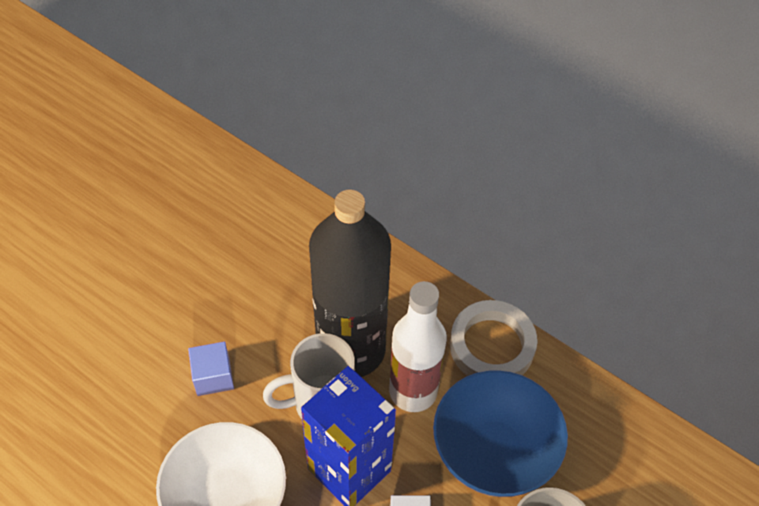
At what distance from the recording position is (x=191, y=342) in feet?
3.996

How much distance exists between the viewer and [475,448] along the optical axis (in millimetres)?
1144

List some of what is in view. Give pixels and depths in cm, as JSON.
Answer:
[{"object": "bottle", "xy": [352, 280], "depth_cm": 100.0}]

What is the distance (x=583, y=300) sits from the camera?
231.4 cm

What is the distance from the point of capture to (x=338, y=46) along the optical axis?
2764 mm

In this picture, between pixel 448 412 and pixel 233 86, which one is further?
pixel 233 86

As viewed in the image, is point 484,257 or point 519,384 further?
point 484,257

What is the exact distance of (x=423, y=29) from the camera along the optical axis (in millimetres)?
2807

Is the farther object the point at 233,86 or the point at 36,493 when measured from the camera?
the point at 233,86

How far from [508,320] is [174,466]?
44.9 cm

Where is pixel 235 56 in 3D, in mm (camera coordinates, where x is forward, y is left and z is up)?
(2734, 410, 558)

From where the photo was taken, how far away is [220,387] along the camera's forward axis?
3.838ft

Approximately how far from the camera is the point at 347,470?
99.8cm

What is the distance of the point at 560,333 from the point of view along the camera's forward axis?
226.4 centimetres

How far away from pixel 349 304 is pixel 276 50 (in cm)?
184.2

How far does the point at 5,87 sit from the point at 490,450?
0.901 metres

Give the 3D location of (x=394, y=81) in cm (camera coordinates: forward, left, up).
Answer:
(269.4, -4.1, 48.2)

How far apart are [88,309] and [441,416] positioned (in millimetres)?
478
